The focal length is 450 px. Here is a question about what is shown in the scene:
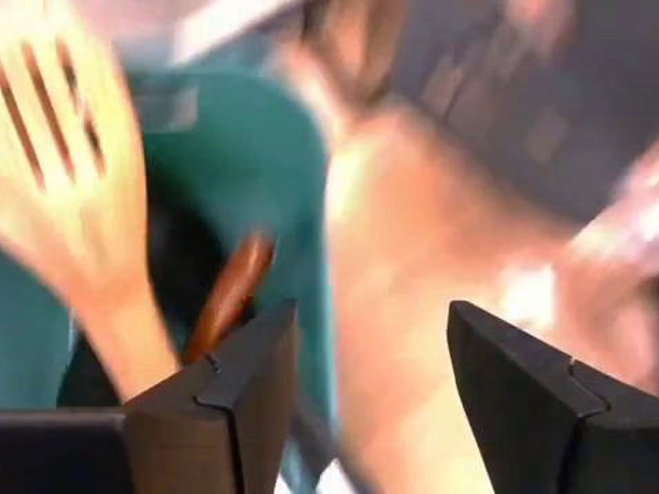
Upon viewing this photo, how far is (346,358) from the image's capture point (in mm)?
266

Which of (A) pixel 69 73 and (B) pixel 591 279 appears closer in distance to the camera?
(A) pixel 69 73

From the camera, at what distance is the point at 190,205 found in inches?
10.21

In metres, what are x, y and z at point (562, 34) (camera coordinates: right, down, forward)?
(0.102, -0.093, 0.192)

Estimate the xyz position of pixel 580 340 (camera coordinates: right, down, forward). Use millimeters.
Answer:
(150, 56, 262)

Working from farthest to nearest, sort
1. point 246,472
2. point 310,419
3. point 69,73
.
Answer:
point 310,419 > point 69,73 > point 246,472

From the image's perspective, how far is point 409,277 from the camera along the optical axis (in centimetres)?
27.3

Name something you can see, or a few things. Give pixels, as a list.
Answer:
- slotted wooden spatula (45, 151)
- brown handle (235, 280)

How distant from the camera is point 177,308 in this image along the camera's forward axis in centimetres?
25.4

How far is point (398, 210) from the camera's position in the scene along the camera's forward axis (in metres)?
0.282

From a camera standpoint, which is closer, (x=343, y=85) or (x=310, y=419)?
(x=310, y=419)

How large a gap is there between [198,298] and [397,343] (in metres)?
0.120

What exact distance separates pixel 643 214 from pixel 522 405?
26.6 centimetres

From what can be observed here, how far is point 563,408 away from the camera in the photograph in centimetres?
6.1

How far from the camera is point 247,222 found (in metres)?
0.244

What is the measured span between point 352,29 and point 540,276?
0.673 ft

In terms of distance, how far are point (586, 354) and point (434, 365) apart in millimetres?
91

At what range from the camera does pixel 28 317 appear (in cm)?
24.7
